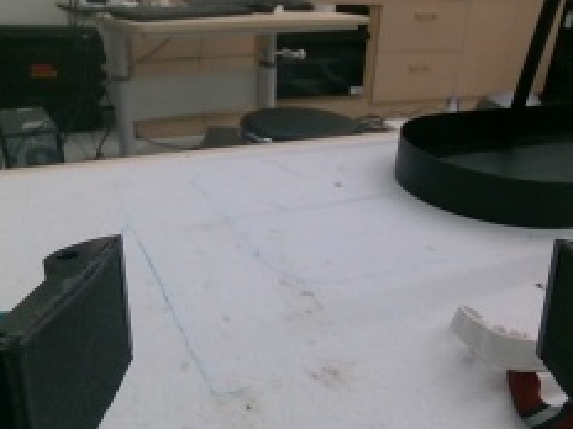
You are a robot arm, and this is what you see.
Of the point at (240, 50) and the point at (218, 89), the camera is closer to the point at (218, 89).
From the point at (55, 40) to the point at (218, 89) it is 1015 mm.
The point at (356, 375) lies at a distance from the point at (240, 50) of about 2542 mm.
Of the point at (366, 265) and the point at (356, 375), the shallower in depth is the point at (356, 375).
